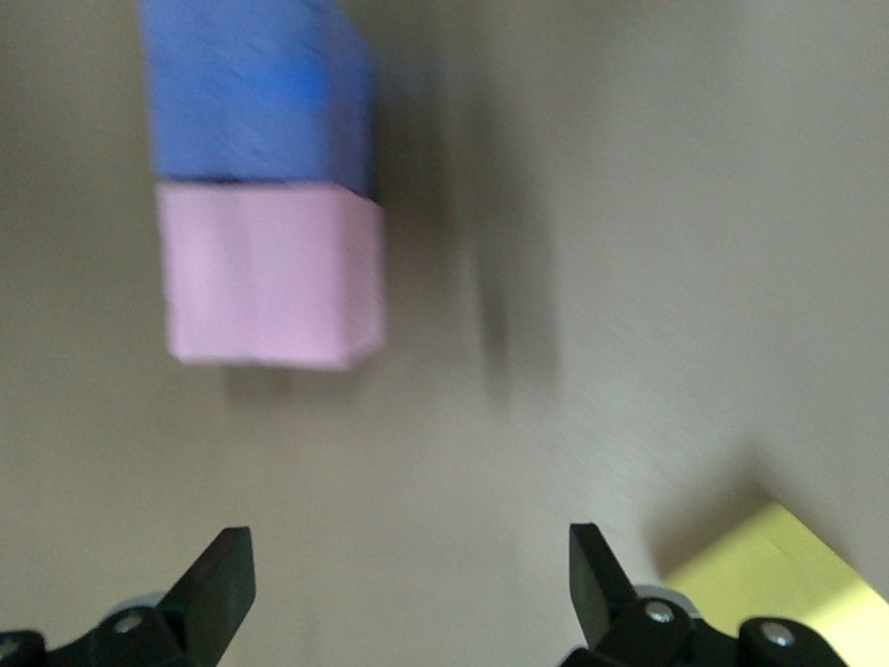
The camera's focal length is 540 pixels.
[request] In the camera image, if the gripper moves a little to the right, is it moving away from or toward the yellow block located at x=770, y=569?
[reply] toward
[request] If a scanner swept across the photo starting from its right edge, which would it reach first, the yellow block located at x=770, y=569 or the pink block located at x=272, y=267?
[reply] the yellow block
